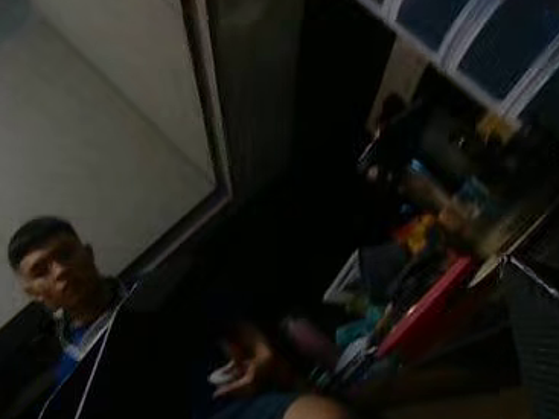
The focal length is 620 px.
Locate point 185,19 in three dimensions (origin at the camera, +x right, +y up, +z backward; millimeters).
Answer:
(-148, 300, -963)

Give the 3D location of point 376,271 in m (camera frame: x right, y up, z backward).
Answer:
(0.218, -0.138, -1.377)

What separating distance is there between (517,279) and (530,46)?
66.5 cm

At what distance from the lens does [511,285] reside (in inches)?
4.33

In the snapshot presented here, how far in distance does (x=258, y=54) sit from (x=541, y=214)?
0.722 meters

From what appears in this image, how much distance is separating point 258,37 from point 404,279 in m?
0.533

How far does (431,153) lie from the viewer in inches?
39.12

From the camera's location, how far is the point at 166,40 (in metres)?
1.083

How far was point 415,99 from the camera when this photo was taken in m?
1.170

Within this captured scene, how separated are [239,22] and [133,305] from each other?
98.5cm

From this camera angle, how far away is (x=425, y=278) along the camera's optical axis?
114.6cm

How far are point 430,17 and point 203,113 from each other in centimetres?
59.4

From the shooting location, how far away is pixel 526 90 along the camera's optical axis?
0.704 meters

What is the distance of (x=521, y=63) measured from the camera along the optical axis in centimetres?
70.3

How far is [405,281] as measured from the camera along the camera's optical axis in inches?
46.74

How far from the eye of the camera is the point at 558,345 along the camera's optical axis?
0.088 meters

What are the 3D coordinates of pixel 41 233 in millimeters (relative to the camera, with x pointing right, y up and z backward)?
(-437, -43, -1155)
